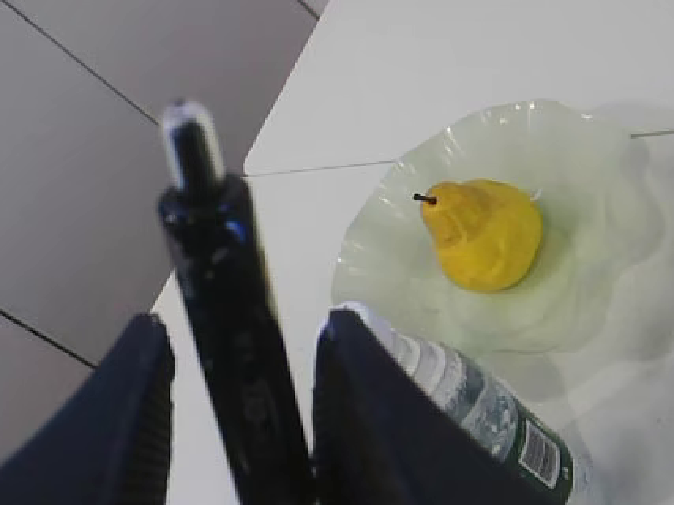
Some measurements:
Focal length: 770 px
* **the yellow pear seen at column 483, row 224 width, estimated:** 70 mm
* **camera proximity the dark pen seen at column 205, row 210 vs the yellow pear seen at column 483, row 224:** The dark pen
* **the bottle seen at column 477, row 400 depth value:** 347 mm
* **real distance the dark pen seen at column 205, row 210 to the yellow pear seen at column 483, row 224:** 425 mm
